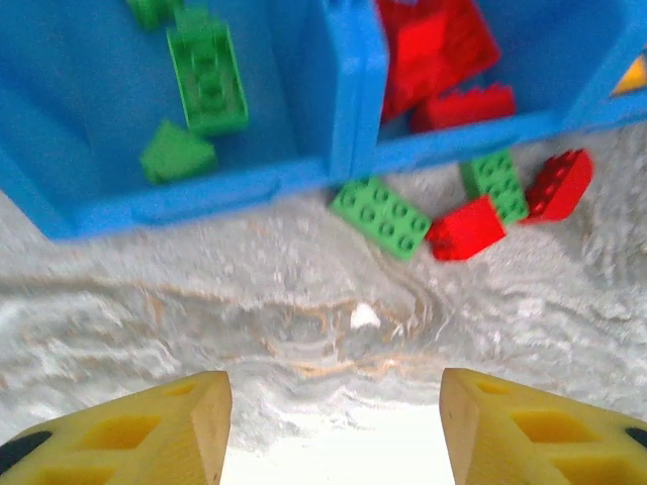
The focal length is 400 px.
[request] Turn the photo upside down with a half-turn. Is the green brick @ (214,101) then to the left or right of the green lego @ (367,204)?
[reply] Right.
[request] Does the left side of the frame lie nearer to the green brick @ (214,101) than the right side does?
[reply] Yes.
